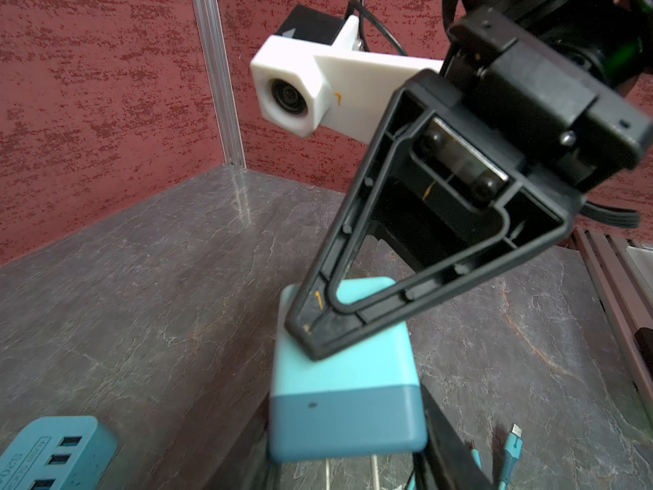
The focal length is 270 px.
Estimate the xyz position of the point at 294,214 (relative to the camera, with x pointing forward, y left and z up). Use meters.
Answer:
(0.483, 0.053, 0.049)

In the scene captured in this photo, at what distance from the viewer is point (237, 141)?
0.681 m

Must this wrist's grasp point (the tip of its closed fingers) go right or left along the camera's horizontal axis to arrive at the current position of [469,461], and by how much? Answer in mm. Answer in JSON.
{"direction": "right", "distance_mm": 25}

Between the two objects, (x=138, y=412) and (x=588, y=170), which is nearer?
(x=588, y=170)

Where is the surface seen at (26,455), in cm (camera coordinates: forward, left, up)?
(19.5, 19.4, -12.8)

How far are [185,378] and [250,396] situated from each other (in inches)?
2.54

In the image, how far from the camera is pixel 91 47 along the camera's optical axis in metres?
0.424

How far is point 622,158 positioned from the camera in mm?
70

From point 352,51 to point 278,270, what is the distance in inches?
11.05

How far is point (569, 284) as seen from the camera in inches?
13.43

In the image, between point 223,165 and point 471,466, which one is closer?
point 471,466

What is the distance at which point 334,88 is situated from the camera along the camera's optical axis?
0.134 meters

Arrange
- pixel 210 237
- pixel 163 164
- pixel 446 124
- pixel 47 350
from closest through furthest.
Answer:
1. pixel 446 124
2. pixel 47 350
3. pixel 210 237
4. pixel 163 164

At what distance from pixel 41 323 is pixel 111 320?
0.222 ft

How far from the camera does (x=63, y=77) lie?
0.406 meters

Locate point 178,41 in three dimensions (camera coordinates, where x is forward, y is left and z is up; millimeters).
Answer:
(532, 273, 355)

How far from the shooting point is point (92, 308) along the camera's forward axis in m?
0.327

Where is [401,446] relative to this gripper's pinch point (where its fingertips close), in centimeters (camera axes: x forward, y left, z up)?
(-2.9, -1.1, 0.4)

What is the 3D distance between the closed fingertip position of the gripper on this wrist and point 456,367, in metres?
0.212

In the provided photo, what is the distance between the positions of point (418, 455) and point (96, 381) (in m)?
0.297

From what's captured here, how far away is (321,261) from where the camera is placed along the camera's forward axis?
3.16 inches

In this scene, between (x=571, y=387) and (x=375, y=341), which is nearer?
(x=375, y=341)

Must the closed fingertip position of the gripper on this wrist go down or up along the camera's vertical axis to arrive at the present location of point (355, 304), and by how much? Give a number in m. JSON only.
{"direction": "up", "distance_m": 0.034}

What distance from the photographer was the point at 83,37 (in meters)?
0.413

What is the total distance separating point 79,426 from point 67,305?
0.179 meters

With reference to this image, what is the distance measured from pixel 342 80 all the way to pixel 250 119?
1.904 feet

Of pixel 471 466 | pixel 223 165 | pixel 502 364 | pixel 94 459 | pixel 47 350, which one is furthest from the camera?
pixel 223 165
